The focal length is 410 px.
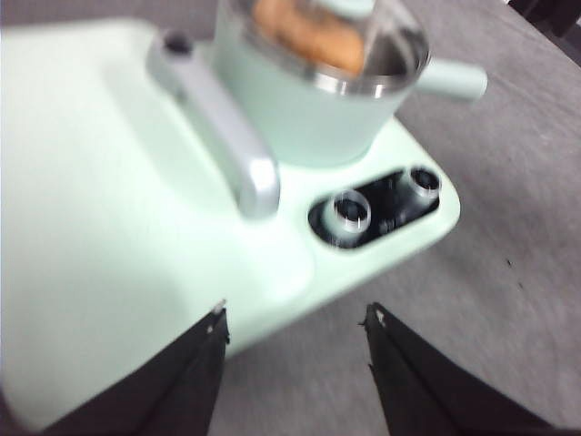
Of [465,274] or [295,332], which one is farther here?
[465,274]

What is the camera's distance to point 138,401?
2.97 inches

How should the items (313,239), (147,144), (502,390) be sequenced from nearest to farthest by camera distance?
(147,144) < (313,239) < (502,390)

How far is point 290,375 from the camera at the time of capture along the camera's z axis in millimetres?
294

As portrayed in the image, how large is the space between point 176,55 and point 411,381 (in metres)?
0.24

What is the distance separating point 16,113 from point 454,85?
33.2 centimetres

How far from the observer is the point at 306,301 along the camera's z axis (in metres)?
0.27

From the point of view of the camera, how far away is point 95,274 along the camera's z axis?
20.7cm

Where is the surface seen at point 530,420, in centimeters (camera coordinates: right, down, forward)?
(3.9, 3.3, 6.7)

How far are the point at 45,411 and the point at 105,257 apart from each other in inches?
2.87

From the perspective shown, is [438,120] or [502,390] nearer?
[502,390]

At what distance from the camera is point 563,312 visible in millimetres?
402

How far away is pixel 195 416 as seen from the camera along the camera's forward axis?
0.09 metres

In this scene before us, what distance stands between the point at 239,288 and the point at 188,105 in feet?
0.46

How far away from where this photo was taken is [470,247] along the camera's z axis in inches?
16.34

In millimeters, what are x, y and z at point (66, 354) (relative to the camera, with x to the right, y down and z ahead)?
(-99, 60, 185)

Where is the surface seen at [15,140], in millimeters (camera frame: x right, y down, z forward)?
(-154, -43, 236)

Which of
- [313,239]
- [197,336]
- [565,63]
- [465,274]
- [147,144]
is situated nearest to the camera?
[197,336]

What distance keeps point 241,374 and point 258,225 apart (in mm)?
111

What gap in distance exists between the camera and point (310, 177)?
32.8 centimetres

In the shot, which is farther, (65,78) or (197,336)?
(65,78)

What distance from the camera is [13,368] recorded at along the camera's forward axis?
17.8 centimetres

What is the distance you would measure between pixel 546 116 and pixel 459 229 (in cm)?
31.8
